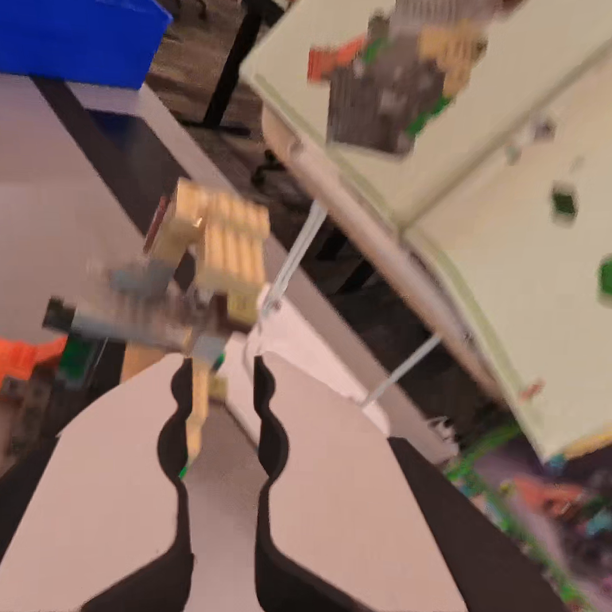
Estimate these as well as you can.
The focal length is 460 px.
From where the picture was taken, the point at 293,396 is about 0.106 m away.
Along the camera's viewing axis, the point at 128,363 is 0.249 m out.
Of the point at 44,267 and the point at 192,479, the lower depth value goes to the point at 192,479.
The 3D distance between the point at 192,479 and the point at 432,42 comes to 0.336 m.
Measured point to point, the point at 293,396 and the point at 96,411 are 0.044 m apart.
The range from the camera to the point at 432,42 is 0.359 m.
From the viewpoint of this photo, the point at 278,387 is 0.109 m away.
